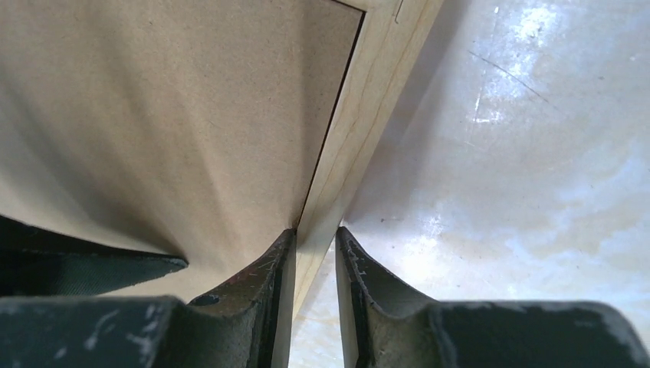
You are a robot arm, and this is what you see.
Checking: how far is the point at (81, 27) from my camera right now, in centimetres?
It's roughly 10.6 cm from the lens.
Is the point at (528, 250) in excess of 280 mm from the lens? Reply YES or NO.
NO
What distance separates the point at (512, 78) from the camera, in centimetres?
Maybe 8.9 cm.
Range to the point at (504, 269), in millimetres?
That's 141 mm.
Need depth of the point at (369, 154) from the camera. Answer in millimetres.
Looks like 114 mm.
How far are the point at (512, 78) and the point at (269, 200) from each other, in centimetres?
About 9.9 cm, straight-line.
